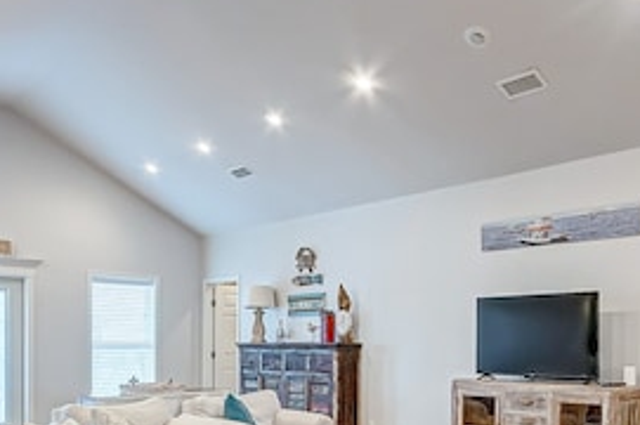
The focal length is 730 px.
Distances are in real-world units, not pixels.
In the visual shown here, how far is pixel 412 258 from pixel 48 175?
4.59 m

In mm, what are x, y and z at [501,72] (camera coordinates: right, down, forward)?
(1271, -949, 5186)

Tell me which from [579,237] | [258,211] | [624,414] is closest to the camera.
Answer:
[624,414]

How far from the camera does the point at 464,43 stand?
16.5 ft

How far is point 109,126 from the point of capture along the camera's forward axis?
8.18 m

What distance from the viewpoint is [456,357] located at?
21.6ft

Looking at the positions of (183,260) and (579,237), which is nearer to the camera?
(579,237)

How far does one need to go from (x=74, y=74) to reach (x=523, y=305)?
4.72 meters

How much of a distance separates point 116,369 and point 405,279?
14.0 ft

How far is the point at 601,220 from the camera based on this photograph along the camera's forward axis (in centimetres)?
569

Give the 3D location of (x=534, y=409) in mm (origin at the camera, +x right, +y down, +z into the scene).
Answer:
(1657, 1517, 5377)

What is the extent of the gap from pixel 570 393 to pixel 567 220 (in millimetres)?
1471

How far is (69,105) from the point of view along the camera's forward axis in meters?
8.12

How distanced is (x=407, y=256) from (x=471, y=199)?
36.2 inches

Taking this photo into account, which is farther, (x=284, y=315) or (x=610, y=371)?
(x=284, y=315)

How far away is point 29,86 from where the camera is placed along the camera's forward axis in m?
7.96

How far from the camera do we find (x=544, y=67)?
501cm

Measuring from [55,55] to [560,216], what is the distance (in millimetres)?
4683

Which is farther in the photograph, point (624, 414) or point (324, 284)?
point (324, 284)

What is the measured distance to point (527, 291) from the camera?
20.0 feet

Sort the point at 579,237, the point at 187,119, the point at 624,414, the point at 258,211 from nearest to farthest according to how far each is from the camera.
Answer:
the point at 624,414 < the point at 579,237 < the point at 187,119 < the point at 258,211

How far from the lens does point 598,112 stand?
5271 millimetres

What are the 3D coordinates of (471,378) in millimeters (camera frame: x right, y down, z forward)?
(1315, 1449, 6136)
